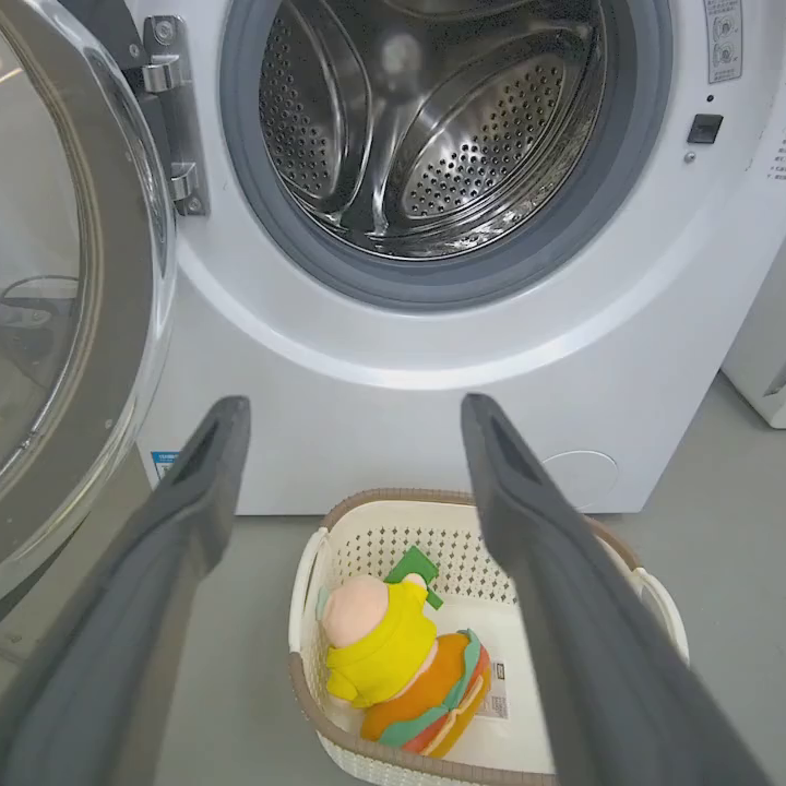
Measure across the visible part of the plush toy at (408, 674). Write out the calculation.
True span ≈ 15.8 cm
Edge pixels: (332, 592), (462, 733)
Span in the image = √((462 − 332)² + (733 − 592)²) = 192 px
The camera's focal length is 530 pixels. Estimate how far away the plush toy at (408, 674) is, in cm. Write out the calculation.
Distance from the camera = focal length × true span / span in the image = 530 × 15.8 / 192 = 43.6 cm
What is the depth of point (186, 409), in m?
0.55
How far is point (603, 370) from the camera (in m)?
0.52
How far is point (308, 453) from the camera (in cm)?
59.1
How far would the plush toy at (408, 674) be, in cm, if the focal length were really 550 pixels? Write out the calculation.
Distance from the camera = focal length × true span / span in the image = 550 × 15.8 / 192 = 45.3 cm
